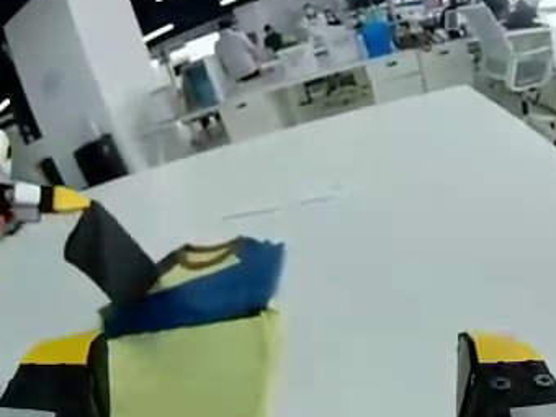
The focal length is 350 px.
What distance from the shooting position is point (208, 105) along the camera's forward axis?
262.7cm

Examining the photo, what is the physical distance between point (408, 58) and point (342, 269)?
2195 mm

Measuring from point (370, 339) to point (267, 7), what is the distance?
6.739 m

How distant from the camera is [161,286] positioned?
0.596 meters

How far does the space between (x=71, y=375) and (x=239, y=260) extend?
0.516 meters

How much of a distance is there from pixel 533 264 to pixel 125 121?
10.638 ft

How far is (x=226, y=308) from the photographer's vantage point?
0.491 metres

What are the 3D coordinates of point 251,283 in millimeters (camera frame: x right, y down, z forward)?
(-41, 116, 524)

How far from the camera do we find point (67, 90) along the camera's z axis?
8.882 ft

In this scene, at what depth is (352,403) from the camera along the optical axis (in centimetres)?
30.2

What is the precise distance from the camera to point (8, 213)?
1.039ft

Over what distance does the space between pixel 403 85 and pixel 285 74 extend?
3.291 ft

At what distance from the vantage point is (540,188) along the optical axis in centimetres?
45.0

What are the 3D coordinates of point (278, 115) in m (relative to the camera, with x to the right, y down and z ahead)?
(0.006, -0.742, 2.699)

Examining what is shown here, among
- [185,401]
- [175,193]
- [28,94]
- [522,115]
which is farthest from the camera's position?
[28,94]

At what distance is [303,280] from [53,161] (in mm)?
3675

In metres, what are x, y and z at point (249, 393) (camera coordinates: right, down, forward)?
(-0.032, 0.209, 0.352)

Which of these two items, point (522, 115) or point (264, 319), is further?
point (522, 115)

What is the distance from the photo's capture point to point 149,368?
1.396 ft

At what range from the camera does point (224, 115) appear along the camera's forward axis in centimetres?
260.5

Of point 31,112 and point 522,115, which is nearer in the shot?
point 522,115

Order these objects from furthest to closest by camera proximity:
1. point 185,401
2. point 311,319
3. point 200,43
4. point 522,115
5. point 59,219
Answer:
1. point 200,43
2. point 522,115
3. point 59,219
4. point 311,319
5. point 185,401

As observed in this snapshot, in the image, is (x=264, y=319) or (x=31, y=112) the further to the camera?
(x=31, y=112)
